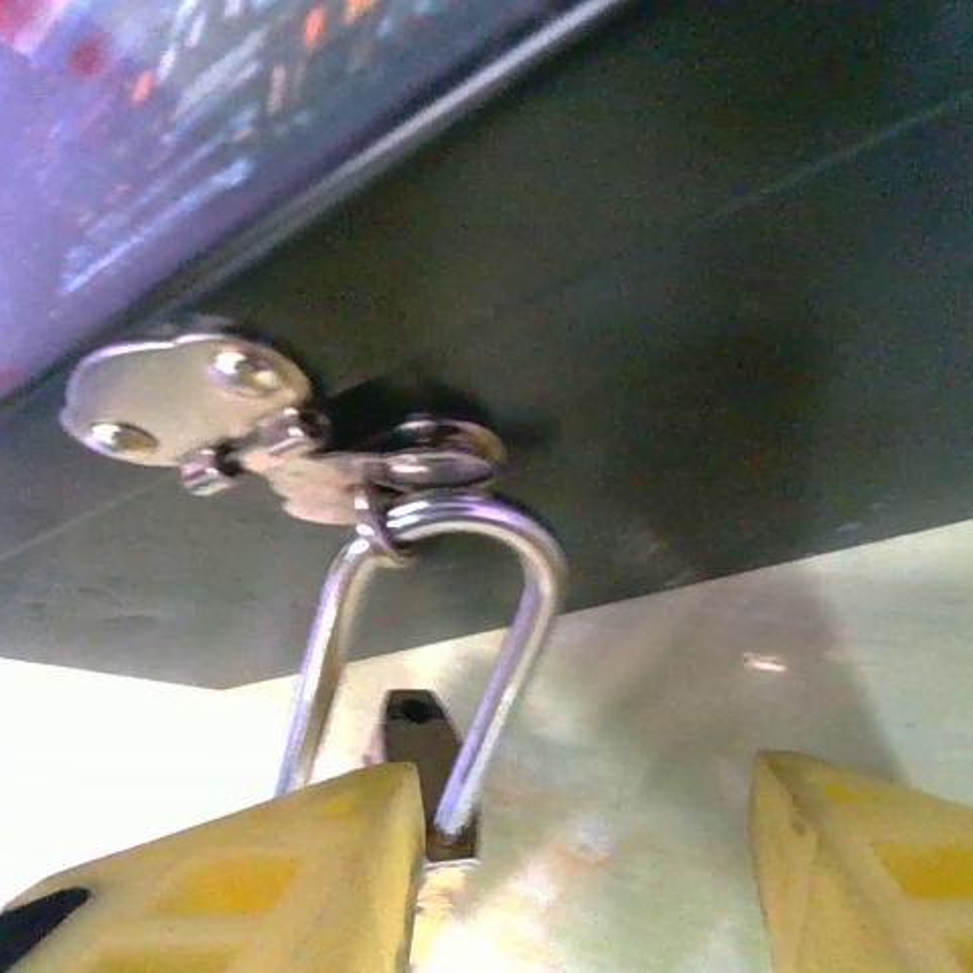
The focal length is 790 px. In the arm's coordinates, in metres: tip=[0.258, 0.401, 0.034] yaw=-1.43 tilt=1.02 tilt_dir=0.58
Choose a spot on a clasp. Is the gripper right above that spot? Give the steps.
Clasp: pixel (191, 396)
Going straight down, the gripper lands at: (674, 805)
Error right in the picture ≈ 0.004 m
Error up in the picture ≈ 0.026 m
Picture right, in the arm's axes = (cos(yaw), sin(yaw)) = (cos(-1.43), sin(-1.43)) = (0.140, -0.990)
Picture up, in the arm's axes = (-sin(yaw), cos(yaw)) = (0.990, 0.140)
Move = error right · picture right + error up · picture up = 0.004 · (0.140, -0.990) + 0.026 · (0.990, 0.140) = (0.026, 0.000) m
New position = tip + move = (0.258, 0.401) + (0.026, 0.000) = (0.284, 0.401) m
Distance to move = √(0.026² + 0.000²) = 0.026 m
Lined up (within 0.02 m)? 0.026 ≥ 0.02, so no
